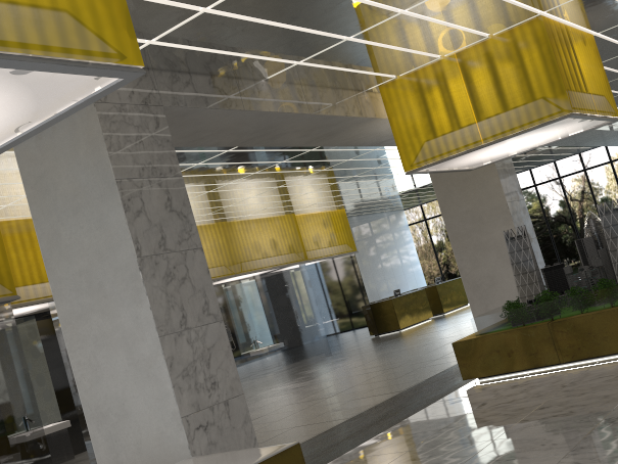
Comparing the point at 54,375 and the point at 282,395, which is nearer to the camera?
the point at 54,375

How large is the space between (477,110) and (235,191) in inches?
397

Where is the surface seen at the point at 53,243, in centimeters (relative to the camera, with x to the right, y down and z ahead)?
(-334, 14, 1111)

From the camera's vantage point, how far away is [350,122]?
1709cm

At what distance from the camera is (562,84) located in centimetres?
1577

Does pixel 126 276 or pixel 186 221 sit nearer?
pixel 126 276

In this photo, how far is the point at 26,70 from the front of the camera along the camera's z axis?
5207 mm

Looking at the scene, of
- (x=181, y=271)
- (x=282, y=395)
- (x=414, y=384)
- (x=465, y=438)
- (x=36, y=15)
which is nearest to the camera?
(x=36, y=15)

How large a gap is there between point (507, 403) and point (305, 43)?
6286 millimetres

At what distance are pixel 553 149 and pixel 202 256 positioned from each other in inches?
1254

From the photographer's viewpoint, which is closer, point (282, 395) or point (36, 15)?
point (36, 15)

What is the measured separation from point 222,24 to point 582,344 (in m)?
9.01

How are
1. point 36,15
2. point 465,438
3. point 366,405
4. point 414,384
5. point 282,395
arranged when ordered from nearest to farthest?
point 36,15 < point 465,438 < point 366,405 < point 414,384 < point 282,395

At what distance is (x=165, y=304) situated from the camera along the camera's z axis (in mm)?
10631

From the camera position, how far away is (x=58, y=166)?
35.9 ft

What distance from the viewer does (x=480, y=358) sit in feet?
56.2

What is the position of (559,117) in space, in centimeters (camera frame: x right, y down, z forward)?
(409, -190, 1582)

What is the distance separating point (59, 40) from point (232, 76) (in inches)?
320

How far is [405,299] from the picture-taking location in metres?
41.2

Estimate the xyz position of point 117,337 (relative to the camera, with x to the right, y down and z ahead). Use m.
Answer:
(-2.38, 1.32, 10.67)

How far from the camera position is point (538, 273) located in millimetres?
18942

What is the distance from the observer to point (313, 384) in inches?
993

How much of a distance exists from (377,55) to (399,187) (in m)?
23.0
